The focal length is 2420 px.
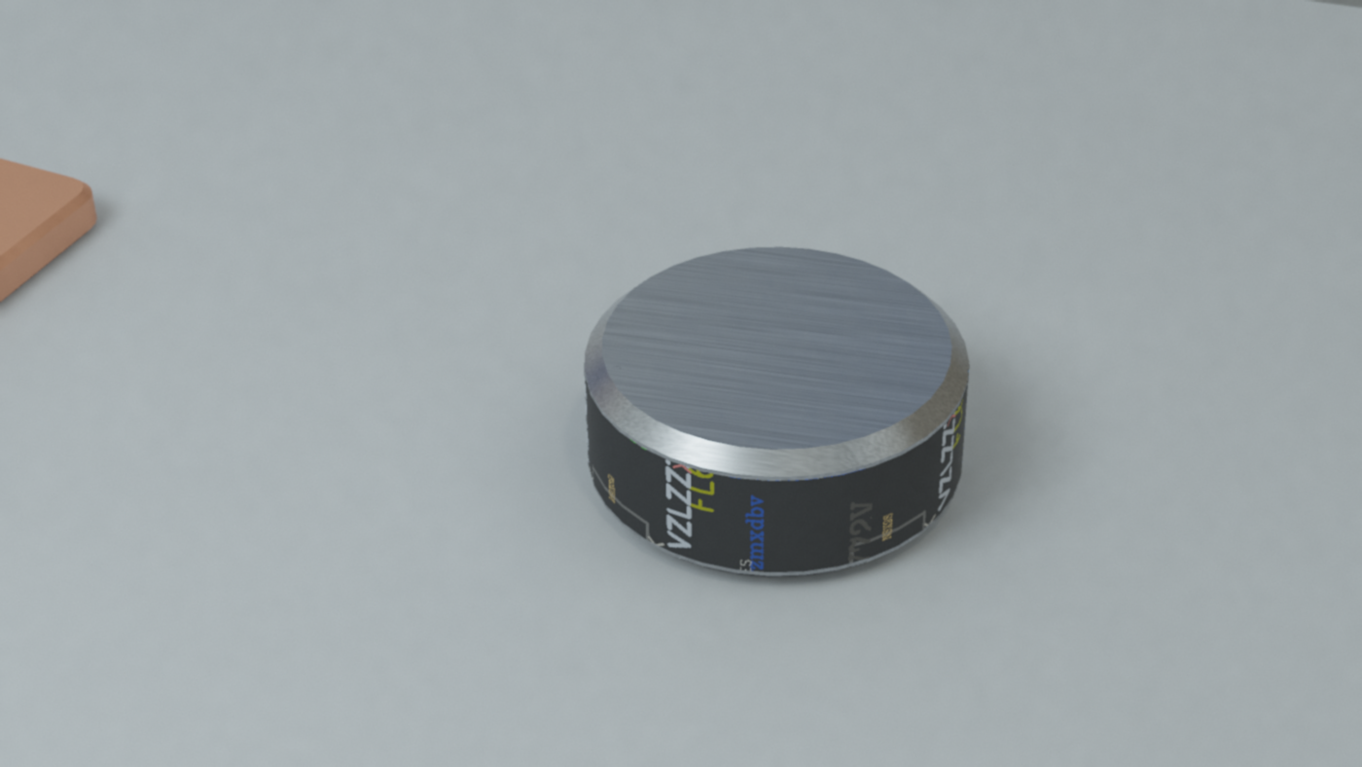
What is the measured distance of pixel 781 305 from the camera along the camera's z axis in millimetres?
544

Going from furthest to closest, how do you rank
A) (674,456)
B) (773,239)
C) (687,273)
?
(773,239), (687,273), (674,456)

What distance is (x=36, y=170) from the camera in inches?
25.16

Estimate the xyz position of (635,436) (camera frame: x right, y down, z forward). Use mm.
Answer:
(-10, 11, 511)

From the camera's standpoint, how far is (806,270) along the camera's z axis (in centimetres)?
55.5

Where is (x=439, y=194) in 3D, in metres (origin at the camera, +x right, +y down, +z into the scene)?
(-0.065, -0.051, 0.650)

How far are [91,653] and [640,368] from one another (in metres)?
0.130

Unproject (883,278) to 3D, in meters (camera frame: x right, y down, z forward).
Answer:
(0.046, -0.024, 0.552)

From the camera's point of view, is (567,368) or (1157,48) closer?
(567,368)

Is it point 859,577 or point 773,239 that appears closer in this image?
point 859,577

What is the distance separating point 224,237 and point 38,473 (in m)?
0.103

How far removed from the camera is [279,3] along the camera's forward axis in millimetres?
740

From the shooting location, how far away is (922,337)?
1.749 ft

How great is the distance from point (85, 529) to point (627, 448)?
0.409 feet

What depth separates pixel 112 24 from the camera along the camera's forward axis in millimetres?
730

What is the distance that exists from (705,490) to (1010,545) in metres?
0.072

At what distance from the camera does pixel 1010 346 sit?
59.0cm

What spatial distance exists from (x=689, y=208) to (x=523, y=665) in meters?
0.180

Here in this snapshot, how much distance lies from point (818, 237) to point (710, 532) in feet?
0.459

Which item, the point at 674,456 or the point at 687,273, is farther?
the point at 687,273

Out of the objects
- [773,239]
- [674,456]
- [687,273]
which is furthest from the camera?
[773,239]

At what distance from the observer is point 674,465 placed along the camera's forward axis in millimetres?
507

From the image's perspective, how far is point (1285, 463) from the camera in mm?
552
